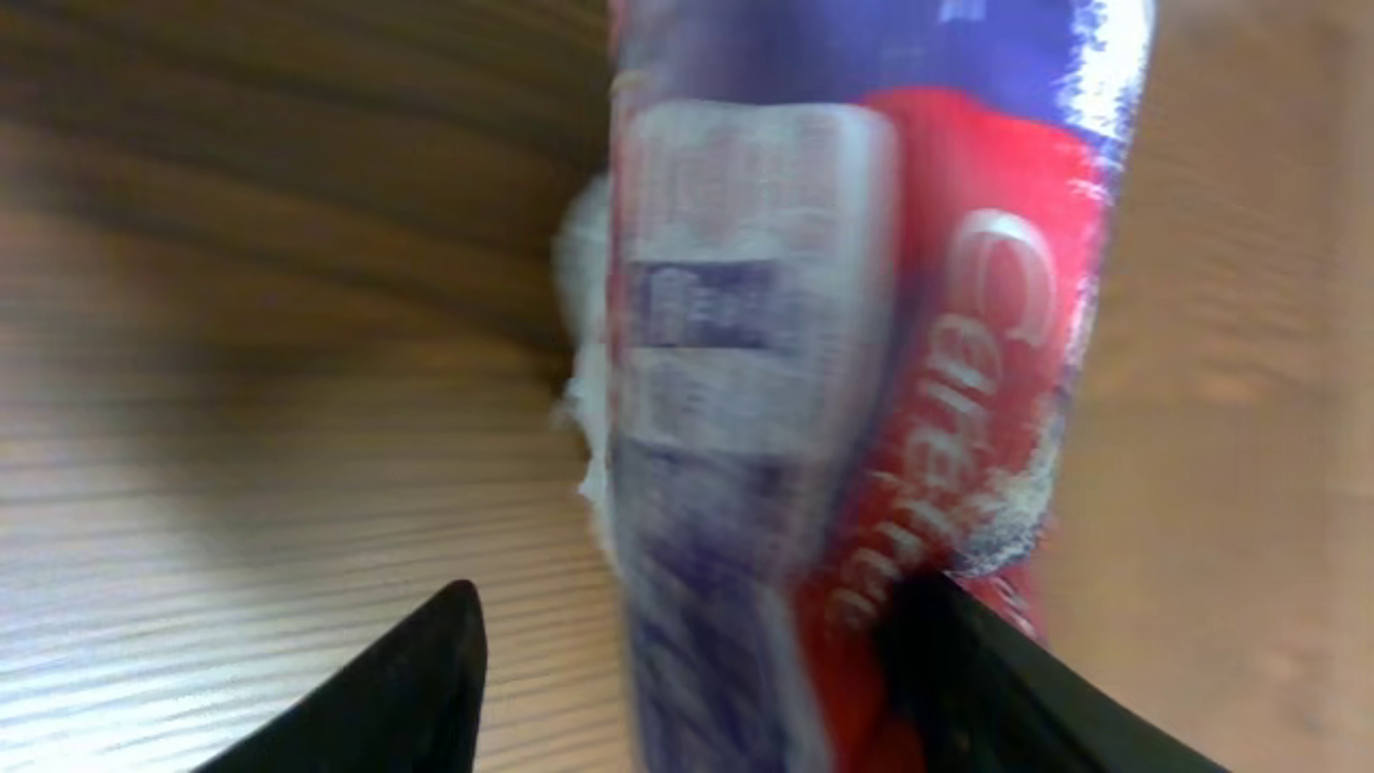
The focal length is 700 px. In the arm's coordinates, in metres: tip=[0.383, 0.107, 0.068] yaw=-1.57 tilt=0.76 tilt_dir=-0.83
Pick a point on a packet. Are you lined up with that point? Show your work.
Packet: pixel (870, 142)
Going straight down, the gripper lands at: (678, 639)
Gap right in the image ~ 0.004 m
Gap up in the image ~ 0.060 m
Image right, in the arm's axes = (cos(yaw), sin(yaw)) = (cos(-1.57), sin(-1.57)) = (0.001, -1.000)
Image up, in the arm's axes = (-sin(yaw), cos(yaw)) = (1.000, 0.001)
Move = gap right * image right + gap up * image up = 0.004 * (0.001, -1.000) + 0.060 * (1.000, 0.001) = (0.060, -0.004) m
Goal = tip + move = (0.383, 0.107) + (0.060, -0.004) = (0.443, 0.103) m
Length of the move = sqrt(0.060**2 + (-0.004)**2) = 0.060 m
Lined up (within 0.02 m)? 0.060 >= 0.02, so no
